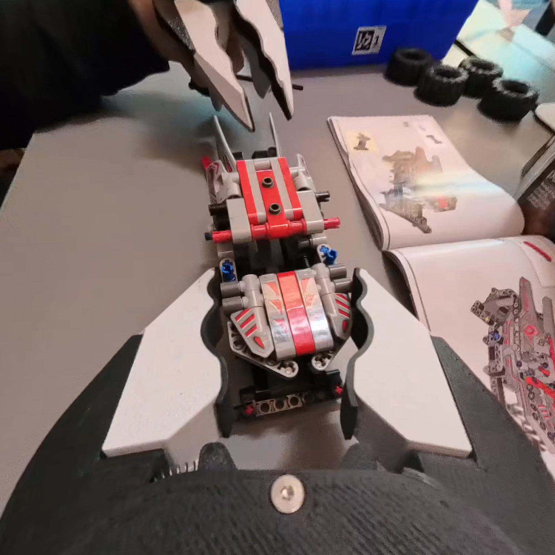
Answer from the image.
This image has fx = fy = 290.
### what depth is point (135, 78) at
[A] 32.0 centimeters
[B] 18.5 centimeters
[A] 32.0 centimeters

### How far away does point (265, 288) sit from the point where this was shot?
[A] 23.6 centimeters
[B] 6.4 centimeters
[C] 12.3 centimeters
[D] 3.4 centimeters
[C] 12.3 centimeters

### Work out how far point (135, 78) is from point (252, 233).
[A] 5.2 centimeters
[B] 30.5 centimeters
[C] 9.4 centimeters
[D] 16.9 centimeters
[B] 30.5 centimeters

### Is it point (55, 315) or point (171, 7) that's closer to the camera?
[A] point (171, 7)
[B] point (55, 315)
[B] point (55, 315)

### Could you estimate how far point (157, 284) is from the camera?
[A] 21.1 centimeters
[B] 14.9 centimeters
[A] 21.1 centimeters

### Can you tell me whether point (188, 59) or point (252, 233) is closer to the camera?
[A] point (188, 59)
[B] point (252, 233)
[B] point (252, 233)

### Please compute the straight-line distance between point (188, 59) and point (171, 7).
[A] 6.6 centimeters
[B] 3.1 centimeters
[B] 3.1 centimeters

